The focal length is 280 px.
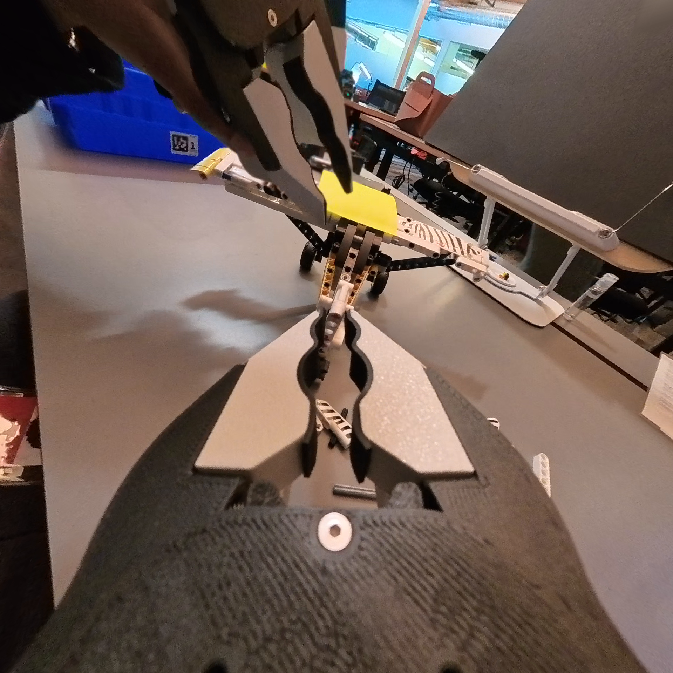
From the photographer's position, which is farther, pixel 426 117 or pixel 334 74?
pixel 426 117

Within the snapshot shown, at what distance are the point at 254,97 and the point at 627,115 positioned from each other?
1.460 ft

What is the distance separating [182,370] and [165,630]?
17.5cm

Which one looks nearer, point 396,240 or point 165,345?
point 165,345

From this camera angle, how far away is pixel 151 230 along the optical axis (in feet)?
0.978

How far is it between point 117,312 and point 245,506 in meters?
0.217

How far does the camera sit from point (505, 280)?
49.3cm

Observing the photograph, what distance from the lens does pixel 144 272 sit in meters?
0.251

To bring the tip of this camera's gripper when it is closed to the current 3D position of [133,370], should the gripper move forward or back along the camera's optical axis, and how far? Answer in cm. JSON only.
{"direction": "forward", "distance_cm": 3.0}

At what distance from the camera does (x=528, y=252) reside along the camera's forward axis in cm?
134.9

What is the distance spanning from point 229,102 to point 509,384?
33.0cm

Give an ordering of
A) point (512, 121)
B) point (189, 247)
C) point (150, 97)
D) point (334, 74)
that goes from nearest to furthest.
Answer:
point (334, 74), point (189, 247), point (150, 97), point (512, 121)

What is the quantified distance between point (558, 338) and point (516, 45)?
1.442ft

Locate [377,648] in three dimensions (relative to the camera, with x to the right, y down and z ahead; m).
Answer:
(0.006, 0.042, 0.038)

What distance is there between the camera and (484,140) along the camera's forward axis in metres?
0.429

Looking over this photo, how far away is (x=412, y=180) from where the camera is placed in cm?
326.8

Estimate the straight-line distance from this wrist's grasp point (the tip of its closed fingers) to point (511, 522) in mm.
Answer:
115

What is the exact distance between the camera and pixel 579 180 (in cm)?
35.1

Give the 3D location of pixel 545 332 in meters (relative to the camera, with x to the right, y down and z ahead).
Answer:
(0.313, -0.006, 0.422)

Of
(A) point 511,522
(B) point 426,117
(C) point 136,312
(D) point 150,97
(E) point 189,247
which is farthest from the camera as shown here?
(B) point 426,117

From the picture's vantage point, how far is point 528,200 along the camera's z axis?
1.216ft

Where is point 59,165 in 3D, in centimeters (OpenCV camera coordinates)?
(-32.7, -20.2, 33.4)

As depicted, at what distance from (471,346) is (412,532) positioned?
0.316m

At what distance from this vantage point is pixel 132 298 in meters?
0.225

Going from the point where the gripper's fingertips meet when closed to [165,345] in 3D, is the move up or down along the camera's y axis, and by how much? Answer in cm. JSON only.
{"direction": "down", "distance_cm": 2.1}

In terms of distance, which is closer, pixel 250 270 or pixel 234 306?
pixel 234 306

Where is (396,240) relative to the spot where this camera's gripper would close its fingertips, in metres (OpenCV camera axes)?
(0.053, -0.070, 0.097)
